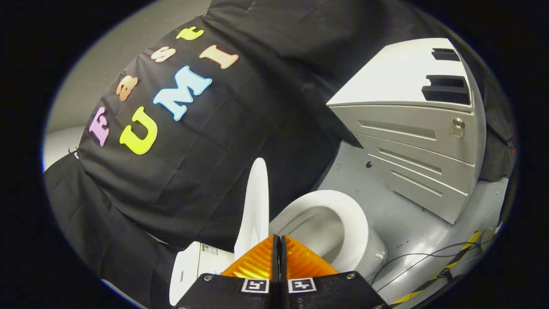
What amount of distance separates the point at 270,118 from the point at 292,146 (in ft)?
0.912

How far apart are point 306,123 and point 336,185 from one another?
23.00 inches

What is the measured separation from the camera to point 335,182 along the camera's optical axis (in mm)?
1150

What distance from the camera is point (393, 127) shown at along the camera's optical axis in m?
0.278

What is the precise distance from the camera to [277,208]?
1.147m

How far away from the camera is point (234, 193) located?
3.423 ft

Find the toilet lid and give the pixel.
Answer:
(254, 205)

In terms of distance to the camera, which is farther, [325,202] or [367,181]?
[367,181]

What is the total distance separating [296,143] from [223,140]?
519 millimetres

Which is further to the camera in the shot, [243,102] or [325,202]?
[243,102]

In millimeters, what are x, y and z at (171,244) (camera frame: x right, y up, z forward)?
(-792, -751, 855)

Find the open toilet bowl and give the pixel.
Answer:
[337, 225]

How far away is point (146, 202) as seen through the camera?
0.841 m

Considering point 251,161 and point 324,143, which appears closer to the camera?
point 251,161

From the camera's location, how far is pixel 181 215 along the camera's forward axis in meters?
0.928

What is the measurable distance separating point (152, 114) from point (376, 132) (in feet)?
4.120

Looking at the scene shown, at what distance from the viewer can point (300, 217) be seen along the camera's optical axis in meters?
0.456

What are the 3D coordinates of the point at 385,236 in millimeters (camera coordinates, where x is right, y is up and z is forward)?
(543, -450, 557)

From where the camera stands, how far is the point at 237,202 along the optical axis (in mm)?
1049
